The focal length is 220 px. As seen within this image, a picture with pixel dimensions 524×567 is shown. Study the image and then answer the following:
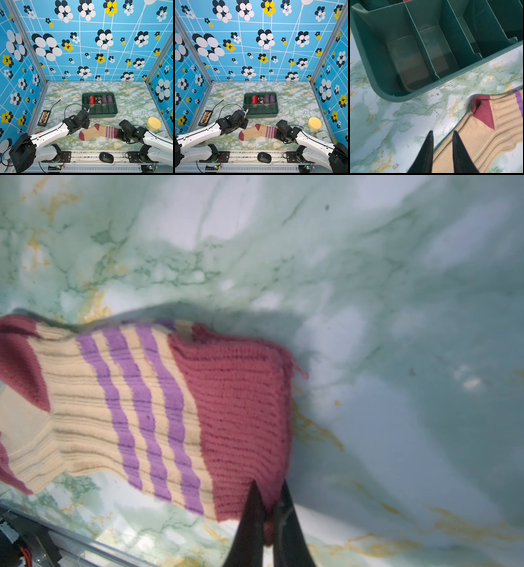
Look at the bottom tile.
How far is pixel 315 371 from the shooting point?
0.244 ft

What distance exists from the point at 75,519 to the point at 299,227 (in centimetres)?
31.4

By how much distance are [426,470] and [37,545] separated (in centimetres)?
44.0

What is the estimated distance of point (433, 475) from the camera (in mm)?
70

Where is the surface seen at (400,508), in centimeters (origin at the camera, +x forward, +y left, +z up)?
(7.8, -4.9, -4.6)

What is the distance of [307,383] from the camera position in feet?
0.252

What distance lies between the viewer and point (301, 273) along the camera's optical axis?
0.217 ft

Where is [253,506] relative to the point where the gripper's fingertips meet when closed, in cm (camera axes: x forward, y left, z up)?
(-2.1, 0.3, 0.5)

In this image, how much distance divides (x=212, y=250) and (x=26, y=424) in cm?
20.0

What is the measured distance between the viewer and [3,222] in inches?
4.65

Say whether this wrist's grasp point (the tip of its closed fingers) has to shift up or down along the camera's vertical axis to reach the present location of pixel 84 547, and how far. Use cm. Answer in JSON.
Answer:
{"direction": "down", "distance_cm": 13.1}

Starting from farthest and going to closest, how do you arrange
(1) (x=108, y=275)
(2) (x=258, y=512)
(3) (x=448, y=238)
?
(1) (x=108, y=275) → (2) (x=258, y=512) → (3) (x=448, y=238)

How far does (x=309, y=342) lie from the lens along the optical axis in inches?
2.83

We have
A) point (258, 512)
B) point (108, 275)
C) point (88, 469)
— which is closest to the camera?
point (258, 512)

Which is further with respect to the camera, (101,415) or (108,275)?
(101,415)

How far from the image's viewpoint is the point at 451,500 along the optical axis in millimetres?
70

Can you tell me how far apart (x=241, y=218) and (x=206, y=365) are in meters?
0.046

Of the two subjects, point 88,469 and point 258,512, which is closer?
point 258,512

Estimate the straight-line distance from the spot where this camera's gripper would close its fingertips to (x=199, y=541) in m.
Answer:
0.080

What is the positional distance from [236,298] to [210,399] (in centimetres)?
3.6

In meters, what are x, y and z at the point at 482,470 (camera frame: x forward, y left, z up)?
(0.064, -0.064, -0.027)

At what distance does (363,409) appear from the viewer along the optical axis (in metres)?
0.072

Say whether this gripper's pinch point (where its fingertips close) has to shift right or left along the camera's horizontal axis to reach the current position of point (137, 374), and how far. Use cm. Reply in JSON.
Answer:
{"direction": "left", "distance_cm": 5.6}

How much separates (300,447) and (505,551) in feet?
0.223

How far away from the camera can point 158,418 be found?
4.07 inches

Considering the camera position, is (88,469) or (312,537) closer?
(312,537)

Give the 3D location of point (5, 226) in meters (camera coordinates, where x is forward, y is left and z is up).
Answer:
(0.118, 0.138, 0.073)
